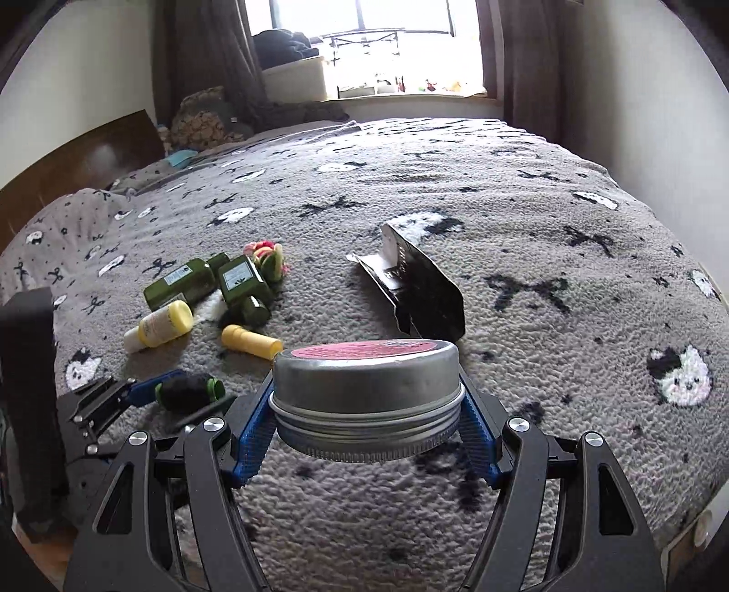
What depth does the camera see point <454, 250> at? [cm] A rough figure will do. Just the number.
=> 26
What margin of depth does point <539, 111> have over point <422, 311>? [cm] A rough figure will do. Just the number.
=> 87
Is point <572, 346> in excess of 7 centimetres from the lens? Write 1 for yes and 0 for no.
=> 1
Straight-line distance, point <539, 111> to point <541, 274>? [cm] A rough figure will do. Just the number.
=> 153
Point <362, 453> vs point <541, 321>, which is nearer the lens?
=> point <362, 453>
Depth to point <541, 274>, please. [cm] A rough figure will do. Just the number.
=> 22
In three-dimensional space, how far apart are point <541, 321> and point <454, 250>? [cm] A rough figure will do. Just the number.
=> 11
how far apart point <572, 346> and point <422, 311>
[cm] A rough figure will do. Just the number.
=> 12
